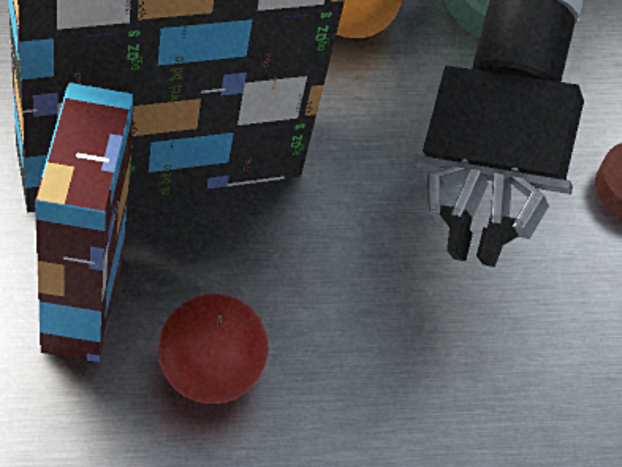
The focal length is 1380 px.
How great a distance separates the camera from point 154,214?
96.6 cm

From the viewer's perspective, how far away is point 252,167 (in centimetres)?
97.2

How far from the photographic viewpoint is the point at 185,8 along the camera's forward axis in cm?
80.5

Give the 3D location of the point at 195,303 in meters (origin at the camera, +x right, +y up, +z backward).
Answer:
(-0.072, -0.043, -0.869)

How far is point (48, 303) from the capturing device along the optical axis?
2.762 feet

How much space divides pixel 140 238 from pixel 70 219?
0.20 m

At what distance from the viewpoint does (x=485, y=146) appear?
2.917ft

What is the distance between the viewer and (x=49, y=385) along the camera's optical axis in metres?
0.89

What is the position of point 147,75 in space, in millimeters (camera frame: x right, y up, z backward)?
(-101, 98, -851)

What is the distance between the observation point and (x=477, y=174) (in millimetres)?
886

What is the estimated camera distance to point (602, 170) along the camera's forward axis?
102.1 centimetres

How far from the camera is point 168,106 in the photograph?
885 mm

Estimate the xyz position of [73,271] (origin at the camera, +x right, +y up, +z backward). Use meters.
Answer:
(-0.137, -0.022, -0.806)
